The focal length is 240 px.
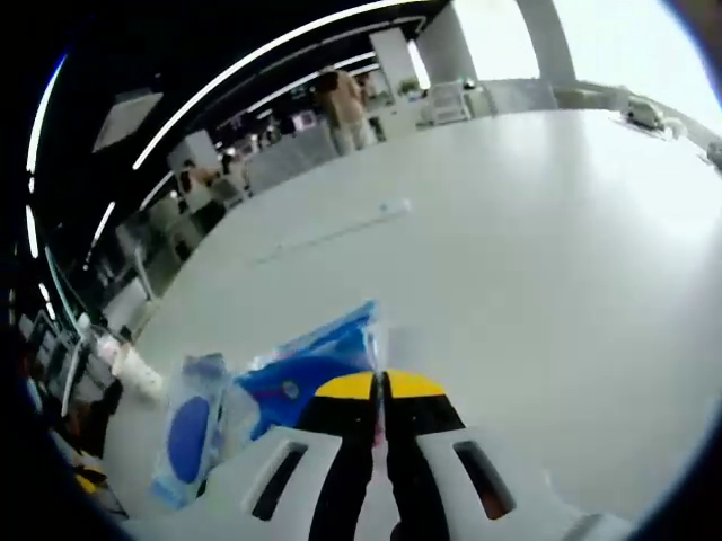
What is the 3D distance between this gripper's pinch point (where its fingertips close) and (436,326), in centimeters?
7.2

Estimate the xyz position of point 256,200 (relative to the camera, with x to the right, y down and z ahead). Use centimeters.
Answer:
(-46.2, -26.2, 87.2)

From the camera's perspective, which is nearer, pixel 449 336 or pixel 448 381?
pixel 448 381

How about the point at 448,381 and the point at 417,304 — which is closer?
the point at 448,381

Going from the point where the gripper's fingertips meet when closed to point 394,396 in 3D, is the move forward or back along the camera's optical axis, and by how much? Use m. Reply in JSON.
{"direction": "back", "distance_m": 0.047}

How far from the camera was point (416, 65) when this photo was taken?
340.4 centimetres

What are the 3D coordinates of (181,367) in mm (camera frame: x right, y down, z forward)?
(-284, 156, 250)

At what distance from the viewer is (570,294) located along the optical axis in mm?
149

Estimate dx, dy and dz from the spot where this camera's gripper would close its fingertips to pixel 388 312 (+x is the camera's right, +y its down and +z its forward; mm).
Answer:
(5, -12, 86)

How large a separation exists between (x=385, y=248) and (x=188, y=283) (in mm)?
530

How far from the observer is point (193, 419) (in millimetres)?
163

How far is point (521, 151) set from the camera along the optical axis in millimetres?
388

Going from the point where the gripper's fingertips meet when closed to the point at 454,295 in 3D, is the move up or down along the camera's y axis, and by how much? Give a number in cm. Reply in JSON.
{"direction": "up", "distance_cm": 2.8}

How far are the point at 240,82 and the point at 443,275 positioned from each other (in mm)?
4794

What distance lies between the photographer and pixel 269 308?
0.28 metres

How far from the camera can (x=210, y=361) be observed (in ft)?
0.70

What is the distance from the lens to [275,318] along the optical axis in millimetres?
265

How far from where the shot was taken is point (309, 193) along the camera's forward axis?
1.986ft

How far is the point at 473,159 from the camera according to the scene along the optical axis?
0.42 meters

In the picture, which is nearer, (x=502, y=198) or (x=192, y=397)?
(x=192, y=397)

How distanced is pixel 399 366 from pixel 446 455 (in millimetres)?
126

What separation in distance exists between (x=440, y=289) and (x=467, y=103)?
3.14 meters

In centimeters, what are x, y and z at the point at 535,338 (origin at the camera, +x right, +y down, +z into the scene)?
(12.2, 5.5, 14.1)

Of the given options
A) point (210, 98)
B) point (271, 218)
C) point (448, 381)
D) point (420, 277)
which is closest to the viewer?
point (448, 381)

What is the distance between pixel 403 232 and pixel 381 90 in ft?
16.18

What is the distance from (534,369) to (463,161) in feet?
1.38

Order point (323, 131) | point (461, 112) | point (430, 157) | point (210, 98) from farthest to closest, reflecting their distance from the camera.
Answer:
point (210, 98), point (461, 112), point (323, 131), point (430, 157)
